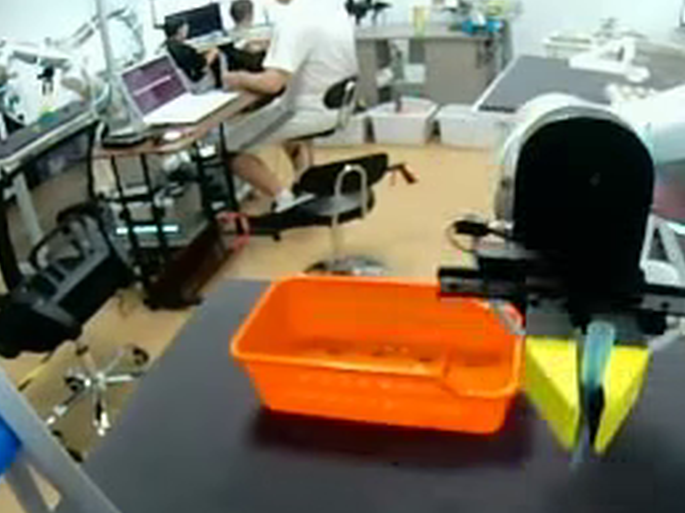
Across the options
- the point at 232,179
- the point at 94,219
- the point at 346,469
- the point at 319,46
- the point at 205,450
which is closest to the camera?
the point at 346,469

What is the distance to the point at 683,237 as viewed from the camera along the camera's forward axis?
37.0 cm

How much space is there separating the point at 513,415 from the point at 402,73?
12.023 feet

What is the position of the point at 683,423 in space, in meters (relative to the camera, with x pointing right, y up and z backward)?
(0.366, -0.169, -0.508)

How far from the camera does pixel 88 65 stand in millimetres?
2527

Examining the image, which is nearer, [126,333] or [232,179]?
[126,333]

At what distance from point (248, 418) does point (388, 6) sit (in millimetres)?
4518

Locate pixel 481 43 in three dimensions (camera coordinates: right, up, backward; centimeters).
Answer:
(84.0, 146.7, -354.9)

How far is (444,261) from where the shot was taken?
2372mm

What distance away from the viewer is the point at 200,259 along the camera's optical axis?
267.1 cm

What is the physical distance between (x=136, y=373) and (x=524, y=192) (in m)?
1.912

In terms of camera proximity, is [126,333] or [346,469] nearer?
[346,469]

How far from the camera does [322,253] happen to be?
2590 mm

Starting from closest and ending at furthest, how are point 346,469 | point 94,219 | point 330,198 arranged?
point 346,469, point 94,219, point 330,198

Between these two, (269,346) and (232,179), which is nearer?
(269,346)

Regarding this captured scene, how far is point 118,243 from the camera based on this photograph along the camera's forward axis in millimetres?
1711

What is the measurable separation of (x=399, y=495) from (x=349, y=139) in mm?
3543

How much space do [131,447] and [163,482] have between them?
0.252ft

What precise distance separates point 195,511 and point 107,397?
4.836ft

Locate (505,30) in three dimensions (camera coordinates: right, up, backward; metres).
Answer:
(1.155, 1.840, -4.098)

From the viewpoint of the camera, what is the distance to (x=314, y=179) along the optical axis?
75.48 inches

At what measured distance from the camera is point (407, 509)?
1.551 feet

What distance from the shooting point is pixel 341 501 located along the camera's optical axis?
0.492 meters
